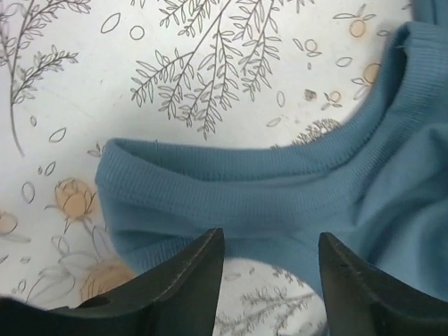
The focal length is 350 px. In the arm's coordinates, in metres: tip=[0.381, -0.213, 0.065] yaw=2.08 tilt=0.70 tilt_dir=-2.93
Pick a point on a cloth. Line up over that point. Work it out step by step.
Cloth: at (327, 28)
Spot straight below the gripper: (259, 223)
Error right in the picture ≈ 0.038 m
Error up in the picture ≈ 0.095 m
Picture right, in the arm's axes = (cos(yaw), sin(yaw)) = (cos(2.08), sin(2.08)) = (-0.487, 0.873)
Picture up, in the arm's axes = (-sin(yaw), cos(yaw)) = (-0.873, -0.487)
Move = error right * picture right + error up * picture up = 0.038 * (-0.487, 0.873) + 0.095 * (-0.873, -0.487) = (-0.101, -0.013) m
Target = tip + move = (0.381, -0.213) + (-0.101, -0.013) = (0.280, -0.226) m
Distance to move = sqrt((-0.101)^2 + (-0.013)^2) = 0.102 m
Already lined up (within 0.02 m)? 0.102 >= 0.02, so no
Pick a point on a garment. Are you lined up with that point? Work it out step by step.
Garment: at (439, 183)
Spot straight below the gripper: (259, 223)
Error right in the picture ≈ 0.084 m
Error up in the picture ≈ 0.019 m
Picture right, in the arm's axes = (cos(yaw), sin(yaw)) = (cos(2.08), sin(2.08)) = (-0.487, 0.873)
Picture up, in the arm's axes = (-sin(yaw), cos(yaw)) = (-0.873, -0.487)
Move = error right * picture right + error up * picture up = 0.084 * (-0.487, 0.873) + 0.019 * (-0.873, -0.487) = (-0.057, 0.064) m
Target = tip + move = (0.381, -0.213) + (-0.057, 0.064) = (0.324, -0.149) m
Distance to move = sqrt((-0.057)^2 + 0.064^2) = 0.086 m
Lined up (within 0.02 m)? 0.086 >= 0.02, so no
